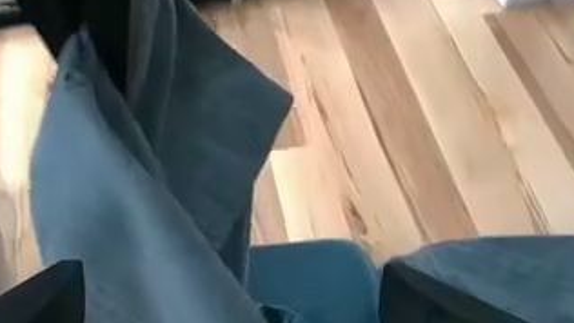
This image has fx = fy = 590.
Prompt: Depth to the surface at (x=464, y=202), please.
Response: ~46.6cm

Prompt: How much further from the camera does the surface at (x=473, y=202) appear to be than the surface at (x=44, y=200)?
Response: ~31.0cm

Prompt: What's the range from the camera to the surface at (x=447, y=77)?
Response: ~54.5cm

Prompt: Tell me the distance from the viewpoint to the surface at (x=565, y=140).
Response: ~50.6cm

